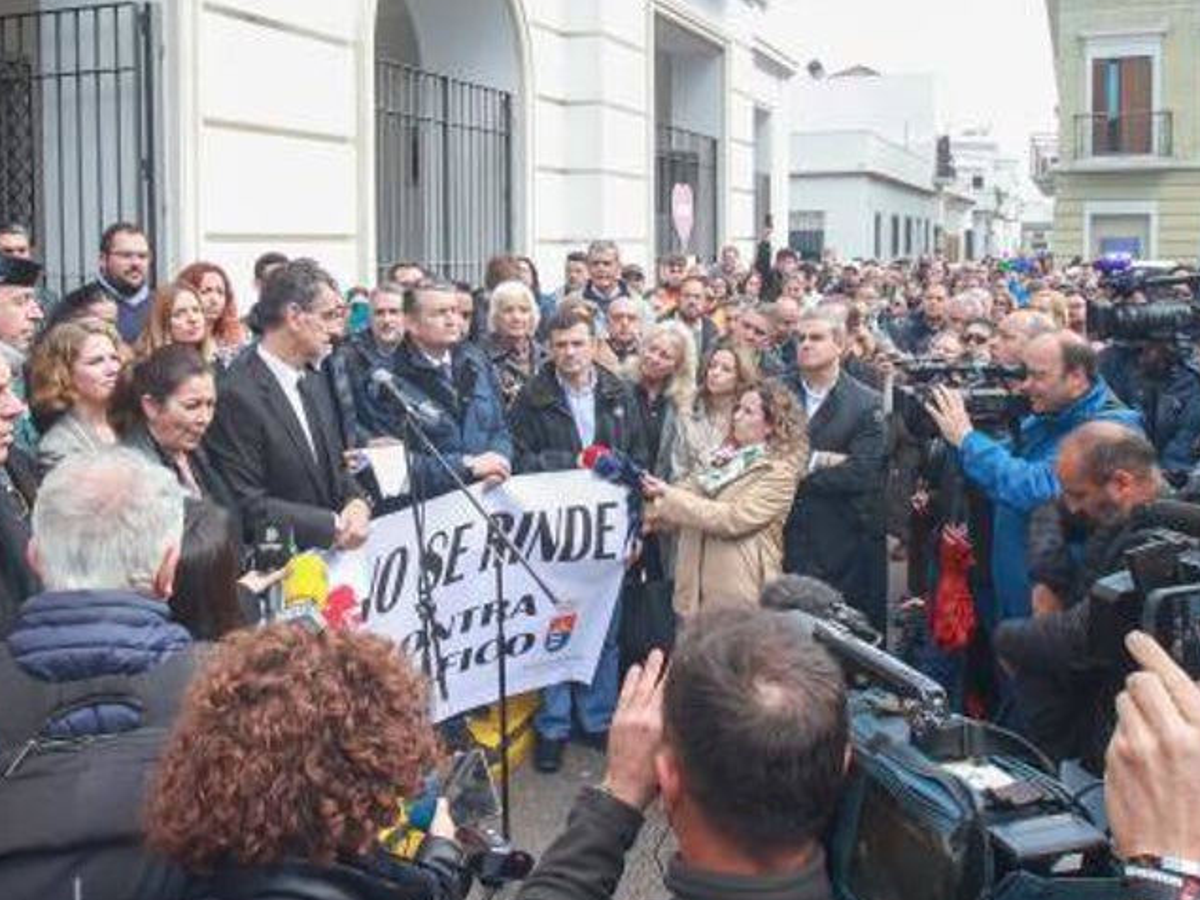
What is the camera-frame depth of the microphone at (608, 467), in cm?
498.0
